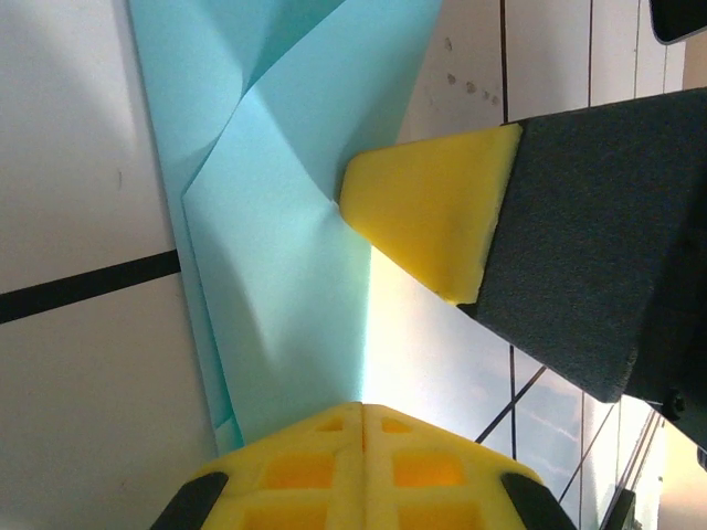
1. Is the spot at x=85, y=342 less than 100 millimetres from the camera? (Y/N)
Y
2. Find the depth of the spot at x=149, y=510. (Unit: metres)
0.077
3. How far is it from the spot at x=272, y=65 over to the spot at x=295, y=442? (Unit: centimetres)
7.0
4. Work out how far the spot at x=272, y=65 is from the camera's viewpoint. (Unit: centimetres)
8.4
